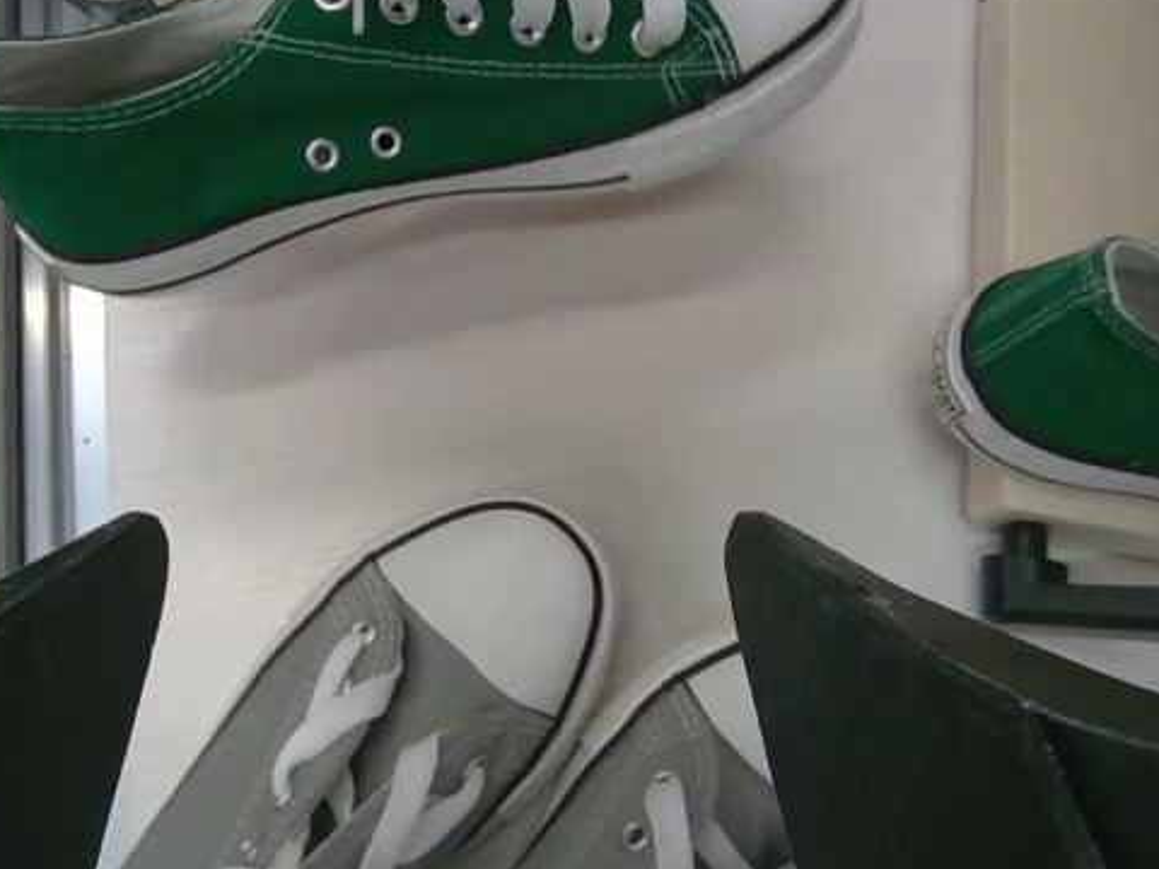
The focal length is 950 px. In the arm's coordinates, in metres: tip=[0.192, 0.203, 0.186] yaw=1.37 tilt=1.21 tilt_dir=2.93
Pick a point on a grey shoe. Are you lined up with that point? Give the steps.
Grey shoe: pixel (411, 720)
Where the gripper would land if lowered vertically: (430, 637)
Offset right in the image ≈ -0.004 m
Offset up in the image ≈ -0.023 m
Image right, in the arm's axes = (cos(yaw), sin(yaw)) = (cos(1.37), sin(1.37)) = (0.199, 0.980)
Image up, in the arm's axes = (-sin(yaw), cos(yaw)) = (-0.980, 0.199)
Move = offset right × image right + offset up × image up = -0.004 × (0.199, 0.980) + (-0.023) × (-0.980, 0.199) = (0.022, -0.008) m
New position = tip + move = (0.192, 0.203) + (0.022, -0.008) = (0.214, 0.195) m
Distance to move = √(0.022² + (-0.008)²) = 0.023 m
Lined up (within 0.02 m)? 0.023 ≥ 0.02, so no
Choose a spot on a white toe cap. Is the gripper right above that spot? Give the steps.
White toe cap: pixel (503, 582)
Where the gripper would land if lowered vertically: (430, 637)
Offset right in the image ≈ 0.021 m
Offset up in the image ≈ 0.016 m
Image right, in the arm's axes = (cos(yaw), sin(yaw)) = (cos(1.37), sin(1.37)) = (0.199, 0.980)
Image up, in the arm's axes = (-sin(yaw), cos(yaw)) = (-0.980, 0.199)
Move = offset right × image right + offset up × image up = 0.021 × (0.199, 0.980) + 0.016 × (-0.980, 0.199) = (-0.012, 0.024) m
New position = tip + move = (0.192, 0.203) + (-0.012, 0.024) = (0.180, 0.227) m
Distance to move = √((-0.012)² + 0.024²) = 0.027 m
Lined up (within 0.02 m)? 0.027 ≥ 0.02, so no
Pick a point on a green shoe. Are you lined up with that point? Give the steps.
Green shoe: pixel (551, 35)
Where the gripper would land if lowered vertically: (430, 637)
Offset right in the image ≈ 0.029 m
Offset up in the image ≈ 0.149 m
Image right, in the arm's axes = (cos(yaw), sin(yaw)) = (cos(1.37), sin(1.37)) = (0.199, 0.980)
Image up, in the arm's axes = (-sin(yaw), cos(yaw)) = (-0.980, 0.199)
Move = offset right × image right + offset up × image up = 0.029 × (0.199, 0.980) + 0.149 × (-0.980, 0.199) = (-0.140, 0.058) m
New position = tip + move = (0.192, 0.203) + (-0.140, 0.058) = (0.052, 0.261) m
Distance to move = √((-0.140)² + 0.058²) = 0.152 m
Lined up (within 0.02 m)? 0.152 ≥ 0.02, so no
